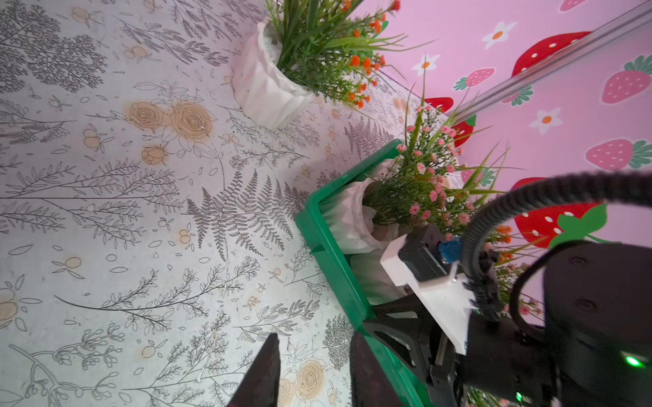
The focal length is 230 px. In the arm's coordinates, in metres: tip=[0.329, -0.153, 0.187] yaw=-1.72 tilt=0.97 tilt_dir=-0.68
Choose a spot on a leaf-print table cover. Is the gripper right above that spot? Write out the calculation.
Leaf-print table cover: pixel (159, 265)
Going straight down, the gripper lands at: (215, 312)
Gap right in the picture ≈ -0.054 m
Gap up in the picture ≈ 0.040 m
Picture right, in the arm's axes = (cos(yaw), sin(yaw)) = (cos(-1.72), sin(-1.72)) = (-0.149, -0.989)
Picture up, in the arm's axes = (-sin(yaw), cos(yaw)) = (0.989, -0.149)
Move = gap right × picture right + gap up × picture up = -0.054 × (-0.149, -0.989) + 0.040 × (0.989, -0.149) = (0.048, 0.047) m
Target = tip + move = (0.329, -0.153) + (0.048, 0.047) = (0.377, -0.106) m
Distance to move = √(0.048² + 0.047²) = 0.067 m
Lined up (within 0.02 m)? 0.067 ≥ 0.02, so no
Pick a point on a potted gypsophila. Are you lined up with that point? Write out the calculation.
Potted gypsophila: pixel (311, 50)
Going straight down, the gripper lands at: (215, 312)
Gap right in the picture ≈ 0.028 m
Gap up in the picture ≈ 0.225 m
Picture right, in the arm's axes = (cos(yaw), sin(yaw)) = (cos(-1.72), sin(-1.72)) = (-0.149, -0.989)
Picture up, in the arm's axes = (-sin(yaw), cos(yaw)) = (0.989, -0.149)
Move = gap right × picture right + gap up × picture up = 0.028 × (-0.149, -0.989) + 0.225 × (0.989, -0.149) = (0.218, -0.061) m
Target = tip + move = (0.329, -0.153) + (0.218, -0.061) = (0.547, -0.214) m
Distance to move = √(0.218² + (-0.061)²) = 0.226 m
Lined up (within 0.02 m)? 0.226 ≥ 0.02, so no
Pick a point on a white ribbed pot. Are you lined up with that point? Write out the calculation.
White ribbed pot: pixel (270, 98)
Going straight down, the gripper lands at: (215, 312)
Gap right in the picture ≈ 0.017 m
Gap up in the picture ≈ 0.213 m
Picture right, in the arm's axes = (cos(yaw), sin(yaw)) = (cos(-1.72), sin(-1.72)) = (-0.149, -0.989)
Picture up, in the arm's axes = (-sin(yaw), cos(yaw)) = (0.989, -0.149)
Move = gap right × picture right + gap up × picture up = 0.017 × (-0.149, -0.989) + 0.213 × (0.989, -0.149) = (0.208, -0.049) m
Target = tip + move = (0.329, -0.153) + (0.208, -0.049) = (0.537, -0.202) m
Distance to move = √(0.208² + (-0.049)²) = 0.214 m
Lined up (within 0.02 m)? 0.214 ≥ 0.02, so no
